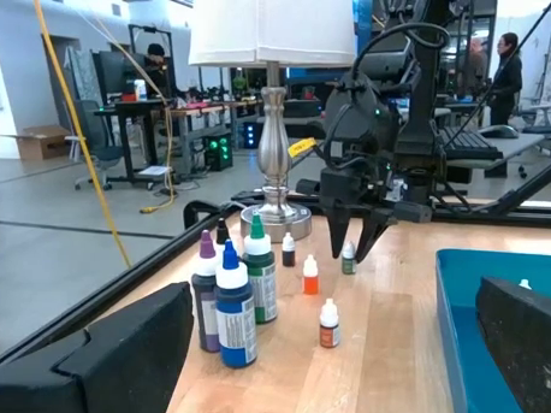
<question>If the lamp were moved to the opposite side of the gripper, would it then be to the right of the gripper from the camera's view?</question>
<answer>Yes</answer>
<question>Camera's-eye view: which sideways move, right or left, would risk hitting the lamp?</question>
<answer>Left</answer>
